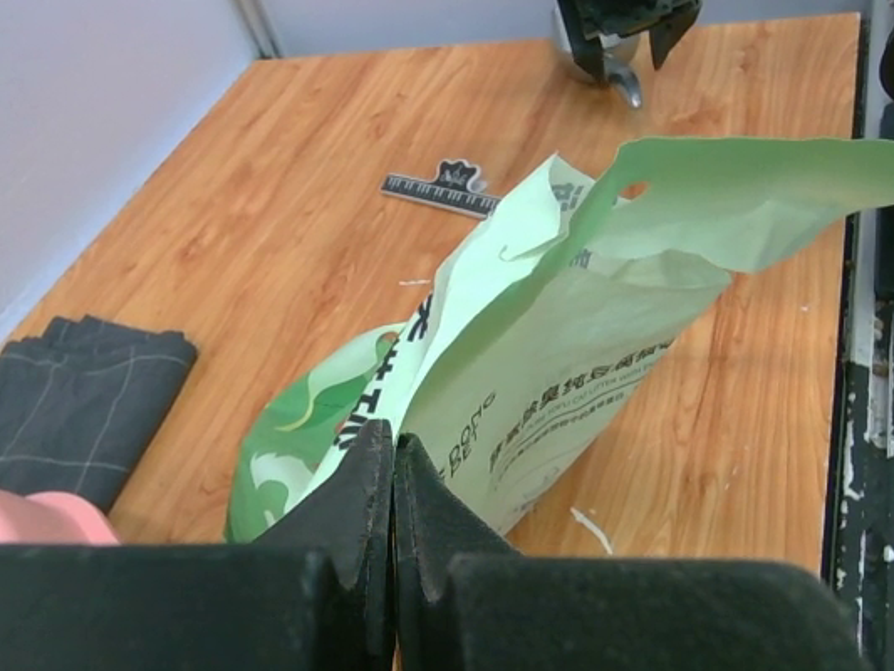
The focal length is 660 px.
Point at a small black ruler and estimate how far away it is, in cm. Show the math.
Position in the image: (455, 192)
Endpoints: (436, 207), (448, 160)
Size in pixels = √((448 − 436)² + (207 − 160)²) = 49 px
True size ≈ 4.5 cm
Distance = focal length × true size / size in pixels = 660 × 4.5 / 49 = 60.6 cm
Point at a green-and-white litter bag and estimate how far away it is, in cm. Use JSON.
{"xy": [566, 296], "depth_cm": 20.8}
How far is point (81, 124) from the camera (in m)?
0.718
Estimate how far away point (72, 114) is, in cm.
70.7
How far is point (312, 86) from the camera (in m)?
0.805
